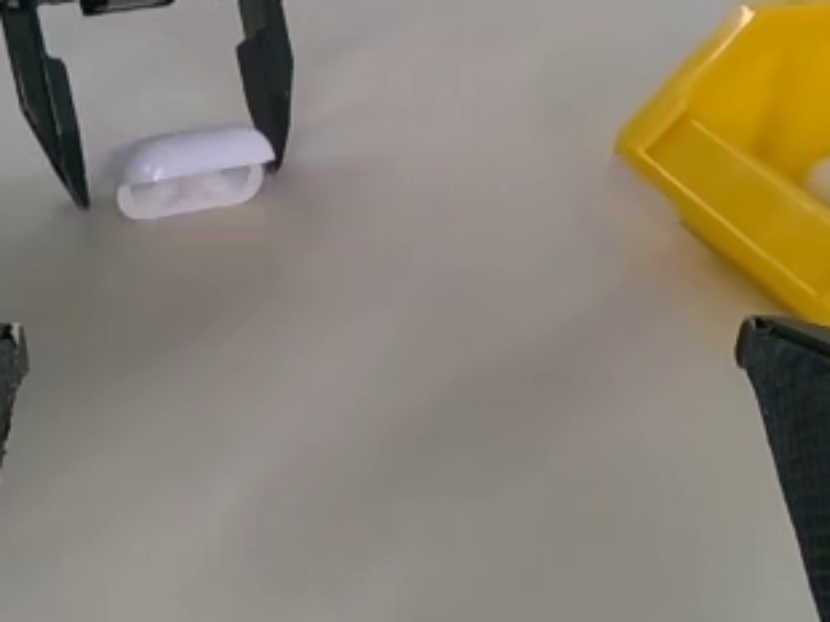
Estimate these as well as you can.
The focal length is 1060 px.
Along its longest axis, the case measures 2in.
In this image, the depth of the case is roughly 15in.
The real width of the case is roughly 1in.
